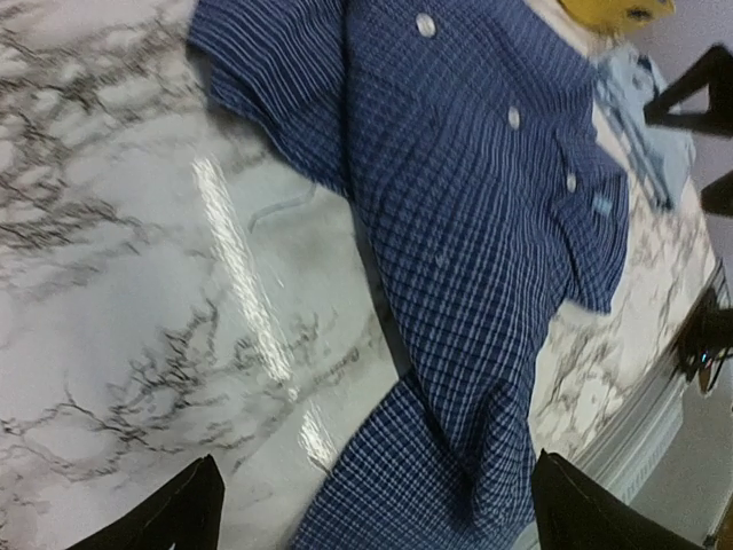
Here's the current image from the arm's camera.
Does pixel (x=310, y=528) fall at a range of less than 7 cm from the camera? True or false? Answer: false
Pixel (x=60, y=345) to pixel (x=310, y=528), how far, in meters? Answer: about 0.167 m
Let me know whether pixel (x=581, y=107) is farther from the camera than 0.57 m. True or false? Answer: false
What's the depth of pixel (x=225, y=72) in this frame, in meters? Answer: about 0.178 m
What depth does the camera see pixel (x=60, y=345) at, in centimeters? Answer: about 15.1 cm
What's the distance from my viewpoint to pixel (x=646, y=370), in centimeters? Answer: about 34.2 cm
